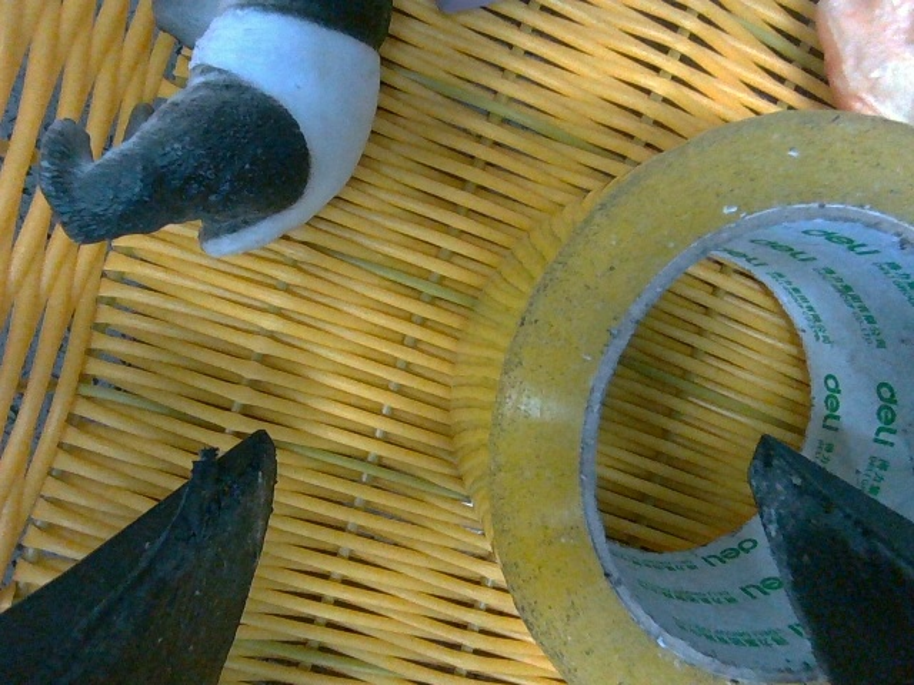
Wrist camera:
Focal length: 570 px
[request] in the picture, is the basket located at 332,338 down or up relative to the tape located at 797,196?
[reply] Down.
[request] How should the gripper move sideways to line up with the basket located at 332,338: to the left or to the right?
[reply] Left.
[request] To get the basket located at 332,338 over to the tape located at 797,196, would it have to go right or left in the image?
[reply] Right.
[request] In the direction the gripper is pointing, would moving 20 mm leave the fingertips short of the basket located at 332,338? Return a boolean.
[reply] True
